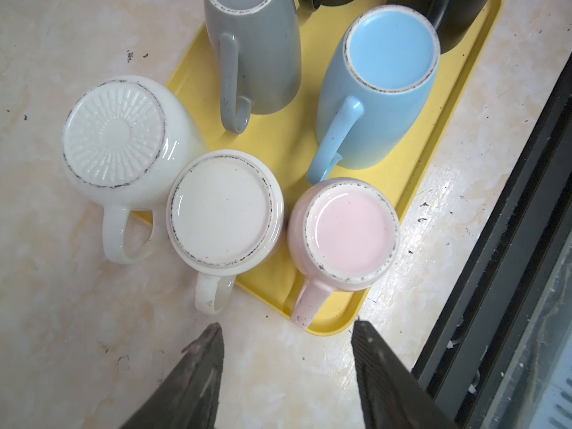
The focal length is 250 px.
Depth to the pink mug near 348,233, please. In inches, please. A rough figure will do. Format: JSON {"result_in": 5}
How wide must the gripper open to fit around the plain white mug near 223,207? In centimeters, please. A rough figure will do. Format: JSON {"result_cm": 8}
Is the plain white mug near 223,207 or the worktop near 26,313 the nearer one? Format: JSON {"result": "plain white mug"}
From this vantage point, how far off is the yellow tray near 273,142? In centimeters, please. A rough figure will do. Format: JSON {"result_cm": 25}
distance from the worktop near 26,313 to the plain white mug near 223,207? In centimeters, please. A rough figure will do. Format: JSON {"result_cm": 25}
